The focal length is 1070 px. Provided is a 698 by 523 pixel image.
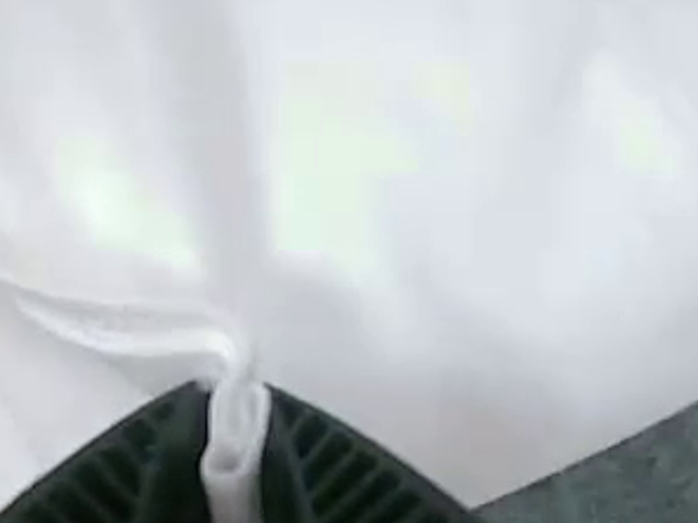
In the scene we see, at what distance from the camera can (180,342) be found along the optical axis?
0.139m

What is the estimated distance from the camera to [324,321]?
14.2 cm

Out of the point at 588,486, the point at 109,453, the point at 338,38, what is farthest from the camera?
the point at 588,486

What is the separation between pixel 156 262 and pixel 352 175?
0.091 feet

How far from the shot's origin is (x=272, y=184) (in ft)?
0.451

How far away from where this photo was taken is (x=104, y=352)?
0.140 meters

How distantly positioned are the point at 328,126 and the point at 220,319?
29 millimetres

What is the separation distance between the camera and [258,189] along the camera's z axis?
138mm

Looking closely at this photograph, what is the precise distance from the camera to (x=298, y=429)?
0.396ft

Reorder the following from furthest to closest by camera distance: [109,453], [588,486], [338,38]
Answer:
[588,486]
[338,38]
[109,453]

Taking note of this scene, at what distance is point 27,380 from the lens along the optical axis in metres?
0.143

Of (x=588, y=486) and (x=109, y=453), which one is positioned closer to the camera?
(x=109, y=453)

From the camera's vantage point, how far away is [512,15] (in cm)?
13.4

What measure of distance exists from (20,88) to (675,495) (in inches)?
4.27

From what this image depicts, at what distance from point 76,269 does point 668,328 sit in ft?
0.259

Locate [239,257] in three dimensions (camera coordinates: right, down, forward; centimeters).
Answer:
(-1.4, 0.0, 14.0)

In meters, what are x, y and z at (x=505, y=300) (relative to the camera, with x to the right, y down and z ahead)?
(0.021, 0.005, 0.143)

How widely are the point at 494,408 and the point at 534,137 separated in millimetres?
37

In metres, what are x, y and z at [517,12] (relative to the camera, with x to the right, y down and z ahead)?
(0.021, -0.031, 0.134)

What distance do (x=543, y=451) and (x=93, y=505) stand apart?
0.069m

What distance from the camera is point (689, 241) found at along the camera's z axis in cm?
14.2

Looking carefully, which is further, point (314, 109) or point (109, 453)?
point (314, 109)
